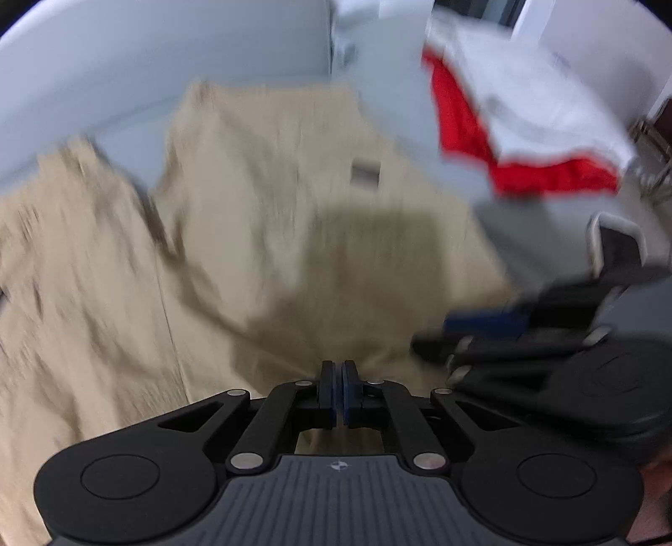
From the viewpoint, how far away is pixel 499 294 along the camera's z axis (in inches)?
7.77

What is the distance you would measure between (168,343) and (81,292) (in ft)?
0.330

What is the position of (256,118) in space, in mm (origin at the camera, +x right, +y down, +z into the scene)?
(-94, -187, 296)

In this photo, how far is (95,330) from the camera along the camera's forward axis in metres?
0.151

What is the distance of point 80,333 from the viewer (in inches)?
5.83

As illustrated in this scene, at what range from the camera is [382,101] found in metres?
0.342

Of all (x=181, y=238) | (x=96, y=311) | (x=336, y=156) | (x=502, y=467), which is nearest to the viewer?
(x=502, y=467)

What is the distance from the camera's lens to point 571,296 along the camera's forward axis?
0.316 ft

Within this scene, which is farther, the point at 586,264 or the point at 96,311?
the point at 586,264

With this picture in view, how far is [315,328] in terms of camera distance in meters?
0.173

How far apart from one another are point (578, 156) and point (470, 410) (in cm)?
28.2

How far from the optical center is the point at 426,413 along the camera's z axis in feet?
0.277

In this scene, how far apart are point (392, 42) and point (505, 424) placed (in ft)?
1.652

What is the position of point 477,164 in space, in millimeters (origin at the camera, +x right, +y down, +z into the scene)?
(140, -127, 276)

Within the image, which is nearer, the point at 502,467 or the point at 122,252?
the point at 502,467

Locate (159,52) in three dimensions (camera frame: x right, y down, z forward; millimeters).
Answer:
(-259, -335, 283)

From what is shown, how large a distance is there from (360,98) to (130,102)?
336 millimetres

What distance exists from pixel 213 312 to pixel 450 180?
0.807 ft

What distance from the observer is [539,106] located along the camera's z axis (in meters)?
0.222

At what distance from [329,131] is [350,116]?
53 millimetres

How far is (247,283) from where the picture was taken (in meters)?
0.181

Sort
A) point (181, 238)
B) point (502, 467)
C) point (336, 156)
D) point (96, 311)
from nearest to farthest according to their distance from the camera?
1. point (502, 467)
2. point (96, 311)
3. point (181, 238)
4. point (336, 156)

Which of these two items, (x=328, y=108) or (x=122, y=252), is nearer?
(x=122, y=252)
